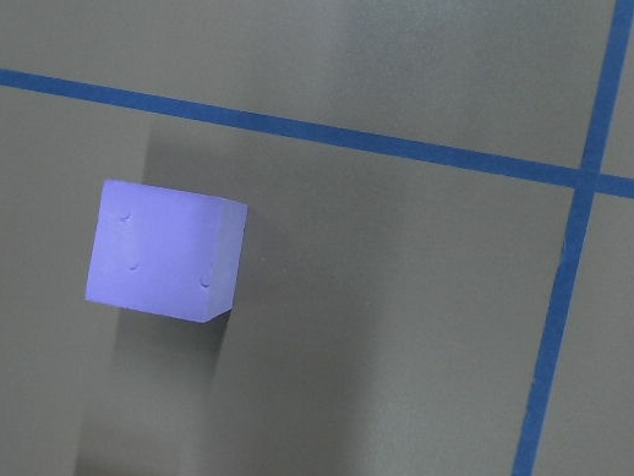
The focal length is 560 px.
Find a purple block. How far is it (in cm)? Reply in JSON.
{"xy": [167, 247], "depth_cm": 26.9}
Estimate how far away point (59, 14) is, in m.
0.343
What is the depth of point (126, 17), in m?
0.337
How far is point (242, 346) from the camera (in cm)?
32.5
